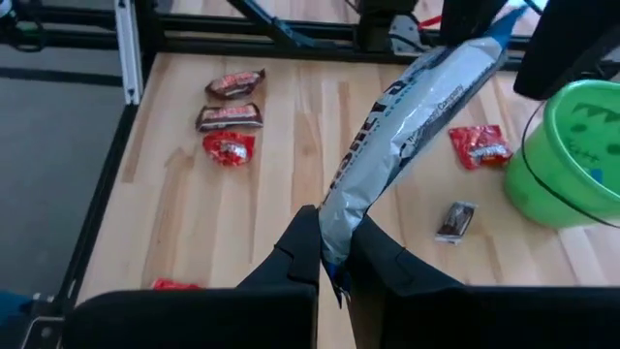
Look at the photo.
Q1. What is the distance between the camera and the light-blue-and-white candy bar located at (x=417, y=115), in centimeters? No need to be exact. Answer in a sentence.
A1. The depth of the light-blue-and-white candy bar located at (x=417, y=115) is 8 cm.

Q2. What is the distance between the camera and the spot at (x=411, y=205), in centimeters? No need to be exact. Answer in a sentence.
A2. The depth of the spot at (x=411, y=205) is 42 cm.

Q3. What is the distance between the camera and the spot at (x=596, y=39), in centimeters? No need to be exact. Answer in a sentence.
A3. The depth of the spot at (x=596, y=39) is 9 cm.

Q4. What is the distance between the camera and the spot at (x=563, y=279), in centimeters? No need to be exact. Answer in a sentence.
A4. The depth of the spot at (x=563, y=279) is 39 cm.

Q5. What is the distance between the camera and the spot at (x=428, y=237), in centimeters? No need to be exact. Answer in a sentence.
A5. The depth of the spot at (x=428, y=237) is 40 cm.

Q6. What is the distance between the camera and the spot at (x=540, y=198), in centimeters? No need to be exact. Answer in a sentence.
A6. The depth of the spot at (x=540, y=198) is 37 cm.

